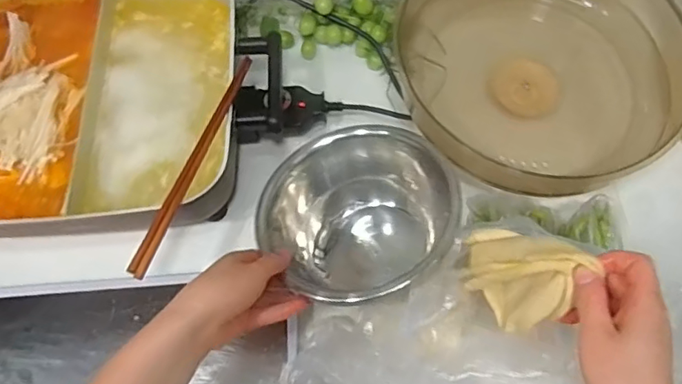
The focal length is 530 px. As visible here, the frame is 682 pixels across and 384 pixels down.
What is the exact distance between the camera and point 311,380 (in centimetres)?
50.4

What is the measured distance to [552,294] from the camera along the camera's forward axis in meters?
0.391

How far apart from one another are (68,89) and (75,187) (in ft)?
0.418

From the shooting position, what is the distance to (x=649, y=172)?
0.624 metres

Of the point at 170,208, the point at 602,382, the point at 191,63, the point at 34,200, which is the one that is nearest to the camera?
the point at 602,382

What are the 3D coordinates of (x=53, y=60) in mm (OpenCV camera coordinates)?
(-320, -149, 637)

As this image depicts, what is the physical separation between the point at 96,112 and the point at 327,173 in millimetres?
268

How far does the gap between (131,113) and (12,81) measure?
0.124m

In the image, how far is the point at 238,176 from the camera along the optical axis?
66.5 cm

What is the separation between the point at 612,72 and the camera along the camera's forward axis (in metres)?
0.673

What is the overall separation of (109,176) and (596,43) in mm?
621

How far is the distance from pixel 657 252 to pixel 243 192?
0.502m

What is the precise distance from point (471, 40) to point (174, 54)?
37.9 cm

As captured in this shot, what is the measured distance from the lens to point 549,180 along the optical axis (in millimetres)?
593

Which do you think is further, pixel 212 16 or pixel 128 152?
pixel 212 16

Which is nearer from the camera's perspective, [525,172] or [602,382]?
[602,382]

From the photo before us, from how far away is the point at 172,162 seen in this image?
23.32 inches

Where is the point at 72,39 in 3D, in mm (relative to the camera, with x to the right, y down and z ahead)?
(-311, -180, 660)

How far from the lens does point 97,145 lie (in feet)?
1.960

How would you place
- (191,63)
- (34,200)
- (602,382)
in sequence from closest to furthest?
(602,382), (34,200), (191,63)

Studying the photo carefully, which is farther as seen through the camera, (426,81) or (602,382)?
(426,81)

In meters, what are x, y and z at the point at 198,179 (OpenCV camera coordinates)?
(-0.146, -0.014, 0.580)

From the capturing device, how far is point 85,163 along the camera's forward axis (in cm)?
58.3
